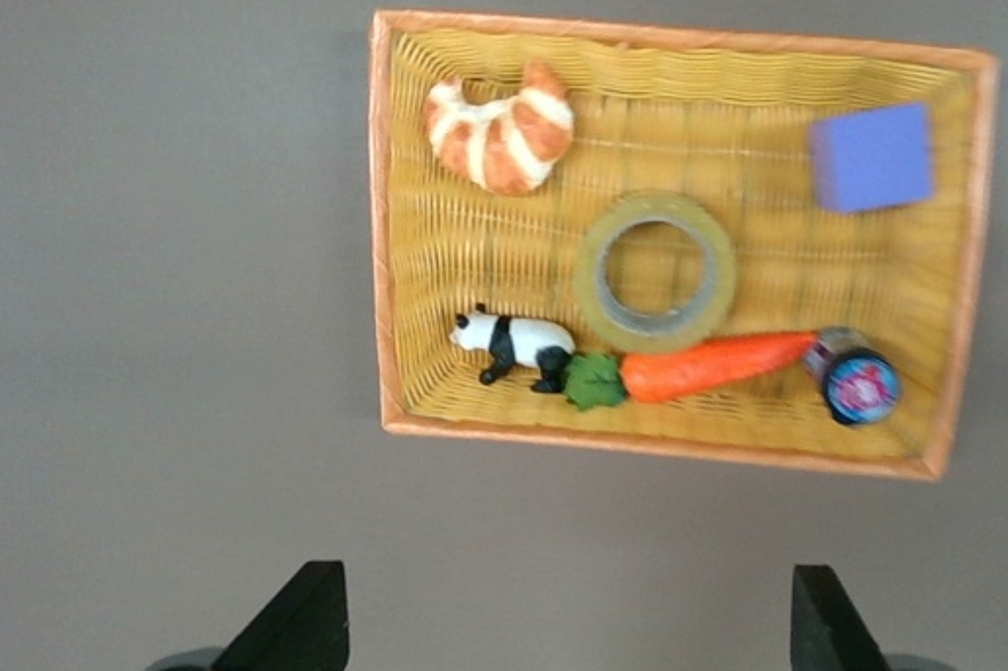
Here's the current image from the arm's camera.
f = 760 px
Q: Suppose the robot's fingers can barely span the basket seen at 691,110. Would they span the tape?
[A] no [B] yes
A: [B] yes
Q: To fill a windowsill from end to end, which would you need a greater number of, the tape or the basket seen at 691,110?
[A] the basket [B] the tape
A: [B] the tape
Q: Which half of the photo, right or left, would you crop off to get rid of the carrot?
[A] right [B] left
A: [A] right
